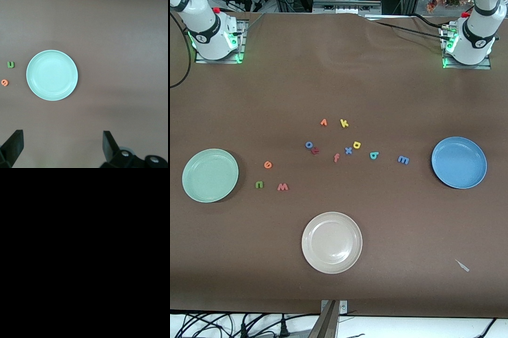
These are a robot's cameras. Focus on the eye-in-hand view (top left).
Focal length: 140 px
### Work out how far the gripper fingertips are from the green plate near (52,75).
399 mm

